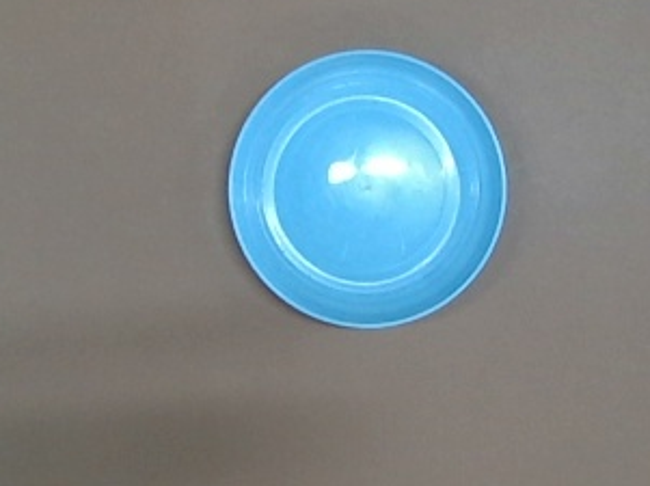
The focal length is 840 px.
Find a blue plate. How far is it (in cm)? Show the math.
Position in the image: (368, 165)
Endpoints: (229, 189), (506, 189)
Apparent size = 506 − 229 = 277 px
True size ≈ 19.9 cm
Distance from the camera = focal length × true size / apparent size = 840 × 19.9 / 277 = 60.3 cm
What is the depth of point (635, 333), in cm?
62.6
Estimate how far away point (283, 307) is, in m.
0.619
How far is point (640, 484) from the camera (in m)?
0.624
